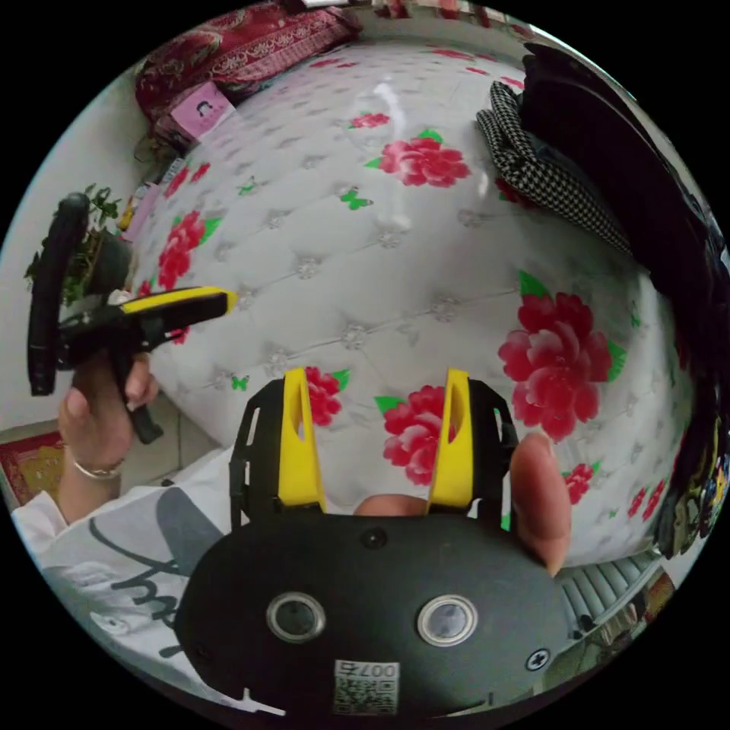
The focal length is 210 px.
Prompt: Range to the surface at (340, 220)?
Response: 26.2cm.

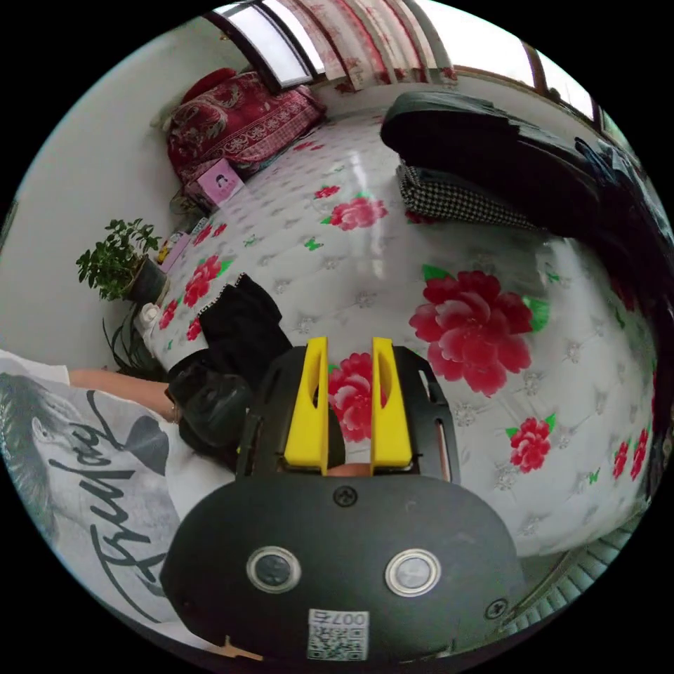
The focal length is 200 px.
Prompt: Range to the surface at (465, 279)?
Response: 30.7cm.

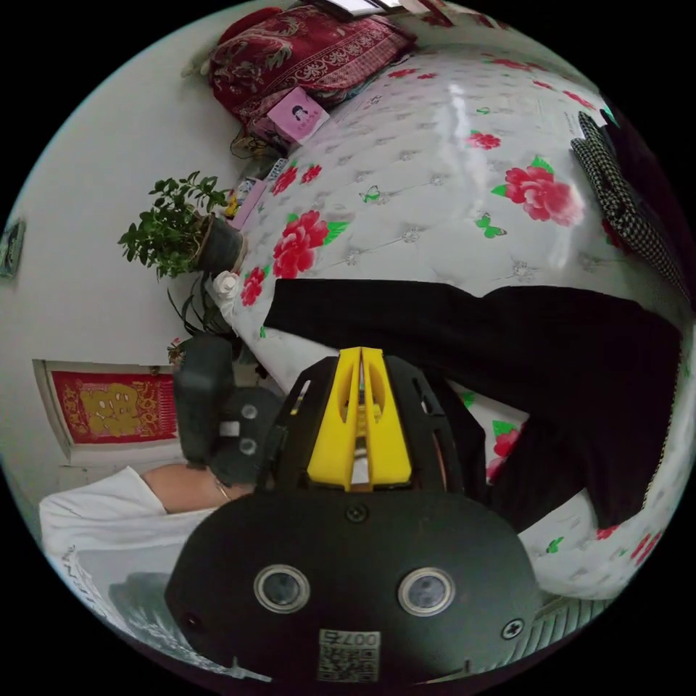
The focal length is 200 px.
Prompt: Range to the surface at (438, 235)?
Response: 30.1cm.

